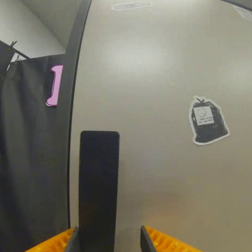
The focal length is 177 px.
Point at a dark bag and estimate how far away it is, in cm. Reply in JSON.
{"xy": [208, 120], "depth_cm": 15.1}
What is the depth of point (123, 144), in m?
0.16
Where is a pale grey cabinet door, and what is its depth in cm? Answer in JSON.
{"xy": [195, 167], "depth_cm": 15.0}
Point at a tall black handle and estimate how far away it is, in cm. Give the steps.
Location: (98, 197)
Edge pixels: (78, 200), (117, 201)
Size in pixels = √((117 - 78)² + (201 - 200)²) = 39 px
Actual size ≈ 3.0 cm
Depth = focal length · actual size / size in pixels = 177 · 3.0 / 39 = 13.6 cm
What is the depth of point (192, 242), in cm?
14.5
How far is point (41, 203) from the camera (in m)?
0.92
